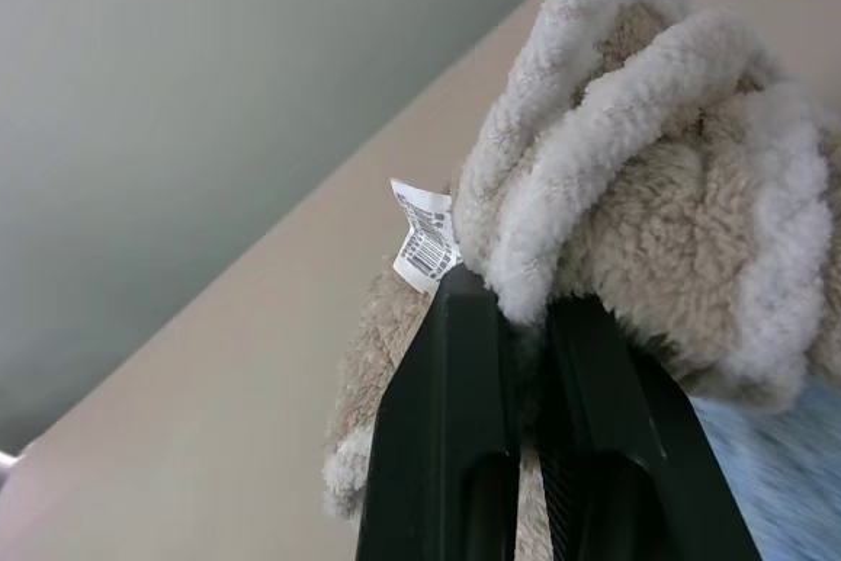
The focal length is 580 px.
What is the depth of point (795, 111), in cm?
7.6
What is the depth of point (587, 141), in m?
0.068
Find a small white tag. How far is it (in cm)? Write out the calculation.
Position in the image: (427, 256)
Edge pixels: (424, 191), (428, 293)
Size in the image = √((428 − 424)² + (293 − 191)²) = 102 px
True size ≈ 2.0 cm
Distance = focal length × true size / size in the image = 580 × 2.0 / 102 = 11.4 cm
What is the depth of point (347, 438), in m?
0.097
